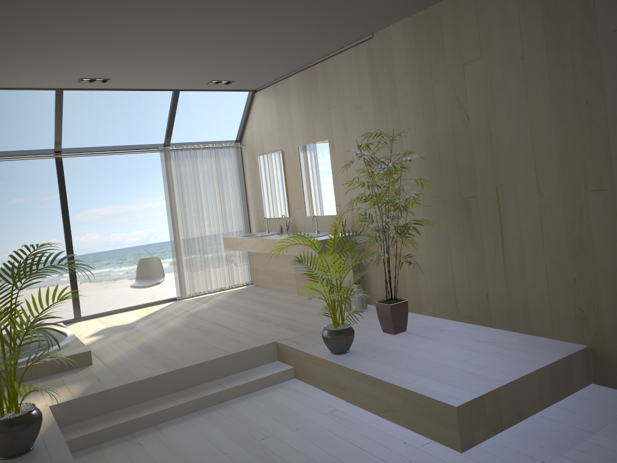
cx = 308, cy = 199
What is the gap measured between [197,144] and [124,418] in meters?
4.43

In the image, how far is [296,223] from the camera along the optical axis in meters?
6.83

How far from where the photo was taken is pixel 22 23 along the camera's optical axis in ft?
12.9

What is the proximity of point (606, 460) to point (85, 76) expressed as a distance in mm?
5505

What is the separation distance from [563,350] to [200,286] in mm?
4905

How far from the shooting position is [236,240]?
7.14 metres

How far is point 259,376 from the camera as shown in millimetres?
4366

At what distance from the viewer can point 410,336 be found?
443 cm

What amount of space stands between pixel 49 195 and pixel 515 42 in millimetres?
15067

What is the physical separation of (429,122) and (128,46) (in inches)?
109

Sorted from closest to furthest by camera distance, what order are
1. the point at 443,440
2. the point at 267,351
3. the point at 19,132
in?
1. the point at 443,440
2. the point at 267,351
3. the point at 19,132

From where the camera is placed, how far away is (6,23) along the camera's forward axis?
3894 millimetres

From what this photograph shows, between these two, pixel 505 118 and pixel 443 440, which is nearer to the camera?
pixel 443 440

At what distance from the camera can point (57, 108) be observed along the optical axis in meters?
6.19

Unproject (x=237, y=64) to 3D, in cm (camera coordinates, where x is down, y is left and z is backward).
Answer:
(-148, 77, -583)

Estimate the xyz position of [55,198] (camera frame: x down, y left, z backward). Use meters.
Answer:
(-0.04, 7.53, -15.90)

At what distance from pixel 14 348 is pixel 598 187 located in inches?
147

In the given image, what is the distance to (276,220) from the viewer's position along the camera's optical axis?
727 cm

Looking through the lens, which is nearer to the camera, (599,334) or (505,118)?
(599,334)

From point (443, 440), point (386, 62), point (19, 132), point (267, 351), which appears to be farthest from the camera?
point (19, 132)

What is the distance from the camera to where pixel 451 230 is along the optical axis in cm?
467

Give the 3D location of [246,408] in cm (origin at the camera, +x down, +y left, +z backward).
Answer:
(156, 46, -397)

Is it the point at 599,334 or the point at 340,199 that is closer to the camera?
the point at 599,334
